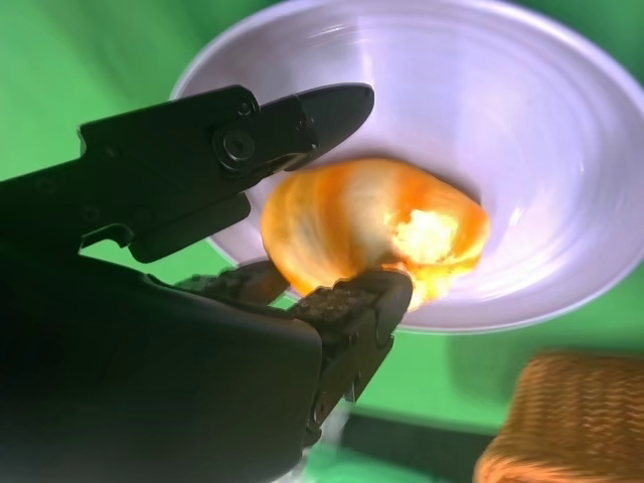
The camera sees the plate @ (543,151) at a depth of 14.2 cm.
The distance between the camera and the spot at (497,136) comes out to 14.3 cm.
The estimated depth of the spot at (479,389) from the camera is 35.6 cm.
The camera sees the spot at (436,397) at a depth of 41.6 cm.
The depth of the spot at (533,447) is 22.1 cm.
